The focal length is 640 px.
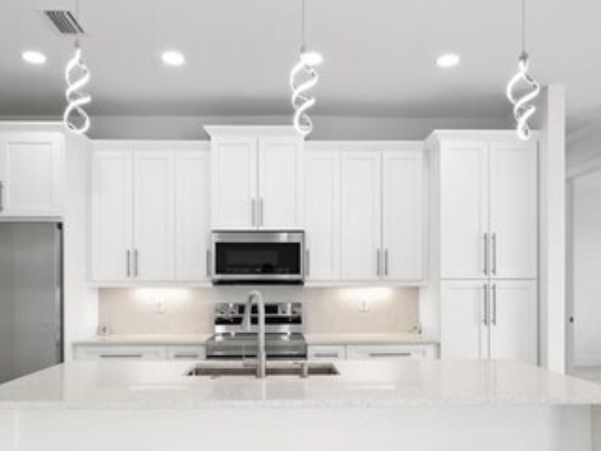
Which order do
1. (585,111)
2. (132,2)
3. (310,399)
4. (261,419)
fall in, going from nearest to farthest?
1. (310,399)
2. (261,419)
3. (132,2)
4. (585,111)

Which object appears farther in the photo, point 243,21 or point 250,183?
point 250,183

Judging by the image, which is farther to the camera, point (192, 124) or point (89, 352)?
point (192, 124)

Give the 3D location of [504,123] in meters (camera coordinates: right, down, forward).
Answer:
(1.75, -0.86, 5.63)

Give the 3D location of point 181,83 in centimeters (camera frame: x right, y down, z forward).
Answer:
(-86, -100, 464)

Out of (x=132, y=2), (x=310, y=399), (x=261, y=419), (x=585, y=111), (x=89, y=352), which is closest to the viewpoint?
(x=310, y=399)

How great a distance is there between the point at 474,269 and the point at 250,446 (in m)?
2.85

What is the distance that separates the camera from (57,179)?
15.1ft

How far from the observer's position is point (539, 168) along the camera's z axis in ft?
16.1

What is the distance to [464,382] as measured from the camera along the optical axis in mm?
2373

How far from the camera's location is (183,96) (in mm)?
4946

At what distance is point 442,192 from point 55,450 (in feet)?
11.0

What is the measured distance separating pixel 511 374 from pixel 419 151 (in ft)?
9.42

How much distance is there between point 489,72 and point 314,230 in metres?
1.69

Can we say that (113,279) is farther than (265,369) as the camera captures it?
Yes

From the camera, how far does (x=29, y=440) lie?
238 cm

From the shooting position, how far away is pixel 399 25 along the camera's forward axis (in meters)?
3.70

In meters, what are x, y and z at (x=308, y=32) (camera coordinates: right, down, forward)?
(0.04, -1.09, 3.77)

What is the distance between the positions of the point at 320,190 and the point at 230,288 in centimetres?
110

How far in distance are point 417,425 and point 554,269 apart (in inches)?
106

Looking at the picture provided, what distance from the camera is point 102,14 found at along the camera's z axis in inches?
138

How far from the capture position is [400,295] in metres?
5.38

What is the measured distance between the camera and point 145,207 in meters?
5.00
